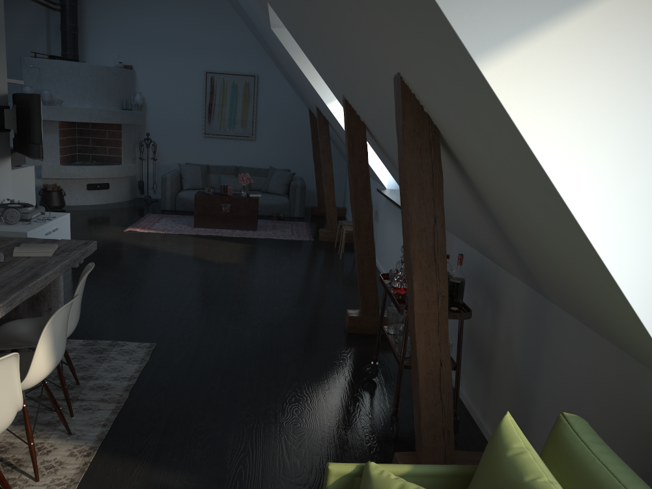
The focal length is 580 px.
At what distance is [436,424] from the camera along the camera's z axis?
8.43 ft

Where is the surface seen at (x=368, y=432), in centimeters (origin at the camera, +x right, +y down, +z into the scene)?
(24, 104, 320)

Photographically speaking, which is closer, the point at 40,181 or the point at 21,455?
the point at 21,455

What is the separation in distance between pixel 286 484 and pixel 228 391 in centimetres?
98

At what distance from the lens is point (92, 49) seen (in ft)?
33.8

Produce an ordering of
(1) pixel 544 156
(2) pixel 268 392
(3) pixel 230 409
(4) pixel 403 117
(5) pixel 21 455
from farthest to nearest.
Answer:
(2) pixel 268 392 > (3) pixel 230 409 > (5) pixel 21 455 > (4) pixel 403 117 > (1) pixel 544 156

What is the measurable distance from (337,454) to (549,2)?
2.32 m

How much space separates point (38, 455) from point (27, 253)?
1164 millimetres

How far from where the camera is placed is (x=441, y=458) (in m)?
2.61

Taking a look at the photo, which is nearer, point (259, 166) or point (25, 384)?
point (25, 384)

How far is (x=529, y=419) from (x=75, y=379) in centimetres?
257

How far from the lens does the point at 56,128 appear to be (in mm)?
9284

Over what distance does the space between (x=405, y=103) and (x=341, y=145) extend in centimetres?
664

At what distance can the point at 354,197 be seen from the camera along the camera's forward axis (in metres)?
4.45

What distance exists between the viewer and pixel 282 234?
8.44 meters

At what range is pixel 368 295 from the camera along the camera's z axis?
15.2 ft

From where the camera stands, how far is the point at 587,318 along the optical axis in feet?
7.12

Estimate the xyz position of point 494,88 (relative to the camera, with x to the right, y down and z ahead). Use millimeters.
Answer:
(428, -394, 1466)

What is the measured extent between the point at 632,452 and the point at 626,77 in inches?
49.1

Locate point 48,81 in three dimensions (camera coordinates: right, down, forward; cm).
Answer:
(-439, -259, 914)

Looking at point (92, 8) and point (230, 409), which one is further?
point (92, 8)

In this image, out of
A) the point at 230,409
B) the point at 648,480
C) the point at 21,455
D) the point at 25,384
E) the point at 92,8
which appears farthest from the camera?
the point at 92,8

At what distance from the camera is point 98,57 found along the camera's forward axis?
1036 cm
